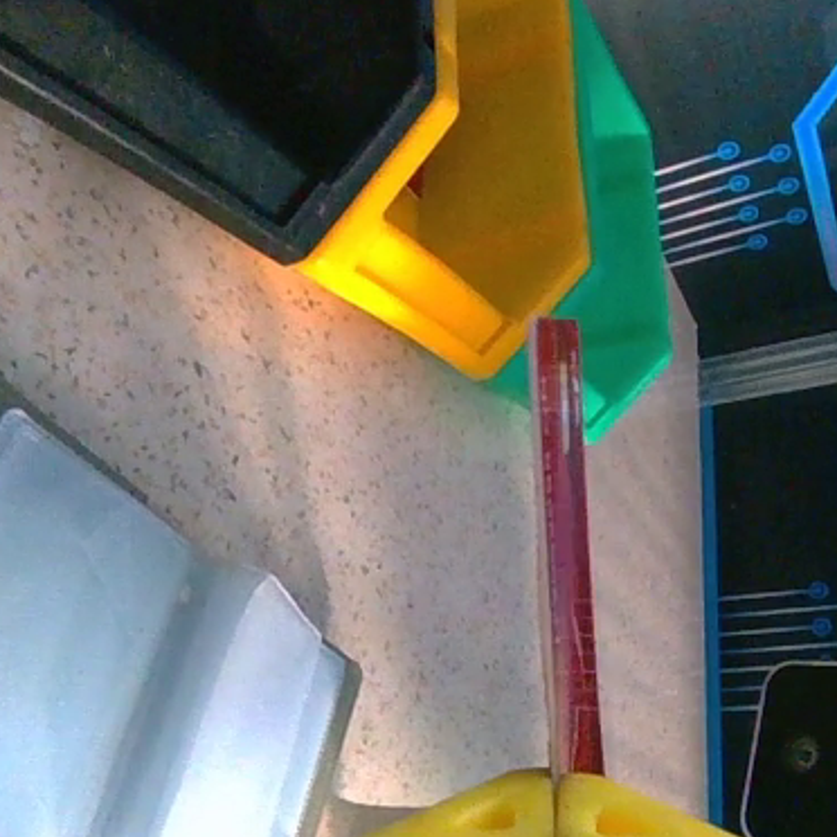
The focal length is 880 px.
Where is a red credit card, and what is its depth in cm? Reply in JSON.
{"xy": [561, 532], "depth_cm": 8.5}
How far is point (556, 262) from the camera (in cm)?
35.9
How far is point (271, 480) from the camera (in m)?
0.283
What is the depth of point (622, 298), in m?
0.476
